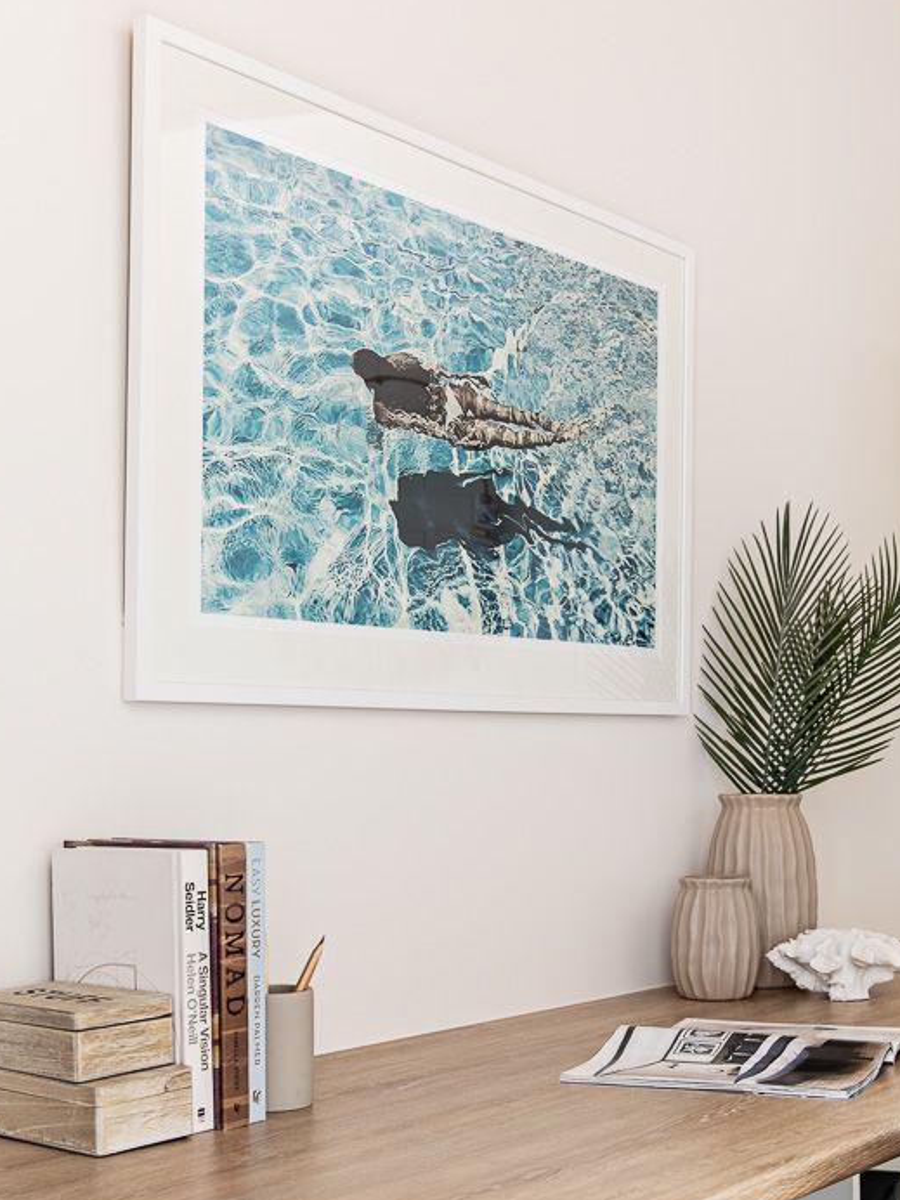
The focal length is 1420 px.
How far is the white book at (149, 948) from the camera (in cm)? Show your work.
Edge pixels: (184, 845), (193, 1132)
Actual span ≈ 24.5 cm
Apparent span = √((193 - 184)² + (1132 - 845)²) = 287 px
Distance = focal length × actual span / apparent span = 1420 × 24.5 / 287 = 121.2 cm
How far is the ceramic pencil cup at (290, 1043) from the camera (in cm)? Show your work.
Edge pixels: (290, 985), (290, 1113)
Actual span ≈ 11.6 cm
Apparent span = 1113 - 985 = 128 px
Distance = focal length × actual span / apparent span = 1420 × 11.6 / 128 = 128.7 cm
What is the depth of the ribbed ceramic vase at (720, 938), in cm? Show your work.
Edge pixels: (714, 876), (714, 1001)
Actual span ≈ 16.3 cm
Apparent span = 1001 - 876 = 125 px
Distance = focal length × actual span / apparent span = 1420 × 16.3 / 125 = 185.2 cm
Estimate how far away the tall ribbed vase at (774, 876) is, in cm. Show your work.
Edge pixels: (762, 795), (761, 987)
Actual span ≈ 26.4 cm
Apparent span = √((762 - 761)² + (987 - 795)²) = 192 px
Distance = focal length × actual span / apparent span = 1420 × 26.4 / 192 = 195.2 cm
